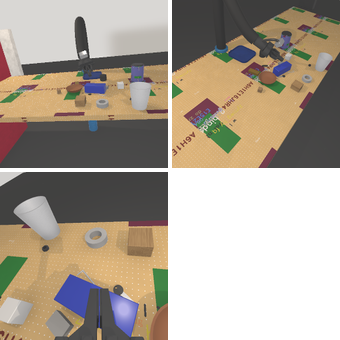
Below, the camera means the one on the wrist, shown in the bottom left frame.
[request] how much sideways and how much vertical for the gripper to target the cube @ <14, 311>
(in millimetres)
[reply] 140mm left; 86mm down
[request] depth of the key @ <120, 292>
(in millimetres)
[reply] 187mm
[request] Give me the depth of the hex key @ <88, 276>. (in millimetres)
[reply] 219mm
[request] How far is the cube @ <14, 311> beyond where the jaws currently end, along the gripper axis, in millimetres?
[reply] 41mm
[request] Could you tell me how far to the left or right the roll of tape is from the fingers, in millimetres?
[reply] 9mm left
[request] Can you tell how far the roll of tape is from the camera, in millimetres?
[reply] 286mm
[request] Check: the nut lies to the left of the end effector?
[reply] Yes
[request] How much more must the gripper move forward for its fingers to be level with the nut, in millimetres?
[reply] 190mm
